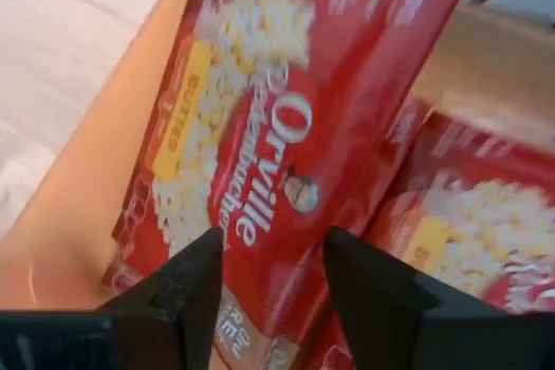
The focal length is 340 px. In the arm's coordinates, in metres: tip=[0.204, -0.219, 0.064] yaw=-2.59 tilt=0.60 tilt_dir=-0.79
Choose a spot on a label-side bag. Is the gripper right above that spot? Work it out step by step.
Label-side bag: pixel (296, 61)
Going straight down, the gripper lands at: (270, 239)
Error right in the picture ≈ 0.009 m
Error up in the picture ≈ 0.052 m
Picture right, in the arm's axes = (cos(yaw), sin(yaw)) = (cos(-2.59), sin(-2.59)) = (-0.852, -0.524)
Picture up, in the arm's axes = (-sin(yaw), cos(yaw)) = (0.524, -0.852)
Move = error right · picture right + error up · picture up = 0.009 · (-0.852, -0.524) + 0.052 · (0.524, -0.852) = (0.020, -0.049) m
Target = tip + move = (0.204, -0.219) + (0.020, -0.049) = (0.224, -0.268) m
Distance to move = √(0.020² + (-0.049)²) = 0.053 m
Lined up (within 0.02 m)? 0.053 ≥ 0.02, so no
